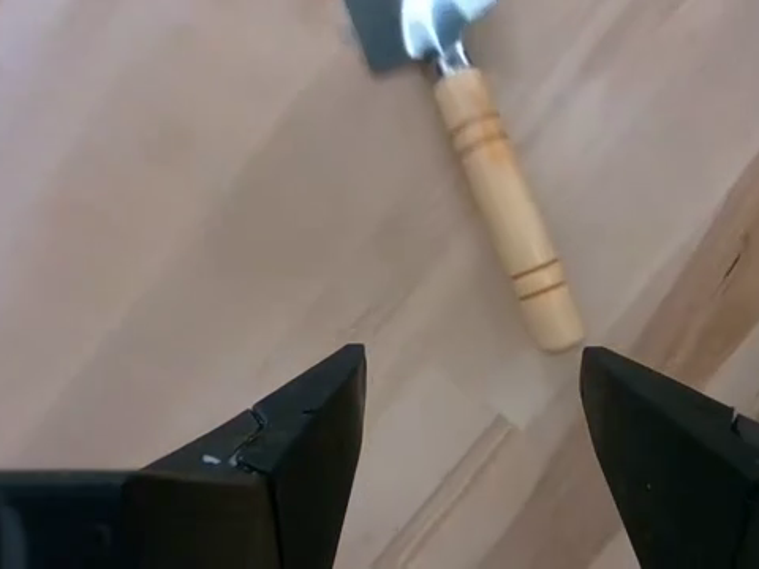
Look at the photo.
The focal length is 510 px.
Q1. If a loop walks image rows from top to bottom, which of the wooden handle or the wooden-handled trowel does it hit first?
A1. the wooden-handled trowel

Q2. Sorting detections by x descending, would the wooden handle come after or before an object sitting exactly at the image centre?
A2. before

